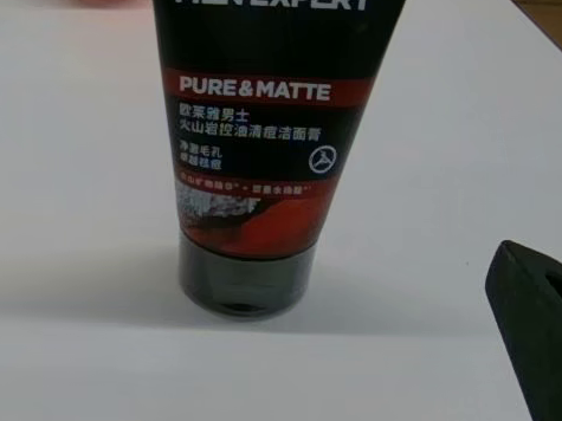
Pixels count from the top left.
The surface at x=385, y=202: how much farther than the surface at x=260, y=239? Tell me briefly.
Close to 111 millimetres.
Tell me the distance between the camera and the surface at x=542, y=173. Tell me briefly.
I'd estimate 441 millimetres.
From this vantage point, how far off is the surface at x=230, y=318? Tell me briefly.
Looks like 300 millimetres.
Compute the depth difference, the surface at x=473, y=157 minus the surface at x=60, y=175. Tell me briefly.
by 77 millimetres
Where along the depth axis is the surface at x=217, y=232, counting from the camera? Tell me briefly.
Its depth is about 279 millimetres.
